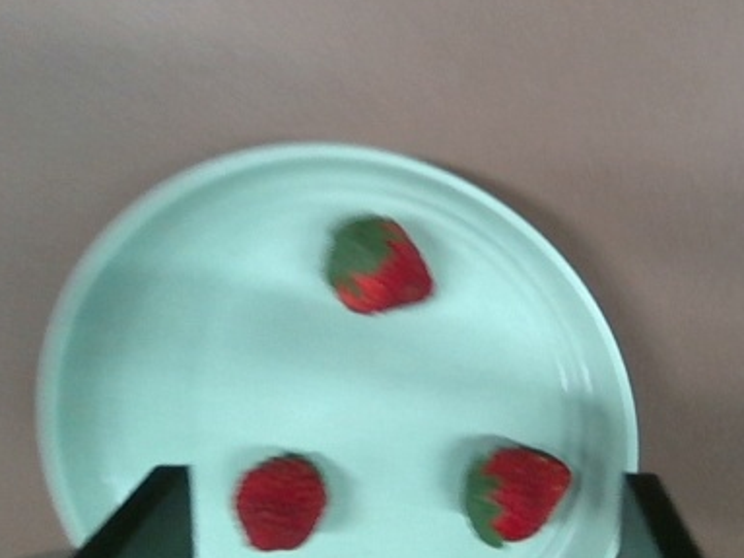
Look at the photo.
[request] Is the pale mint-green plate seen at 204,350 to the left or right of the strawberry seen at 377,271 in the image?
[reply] Left.
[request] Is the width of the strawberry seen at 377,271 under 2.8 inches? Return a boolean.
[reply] True
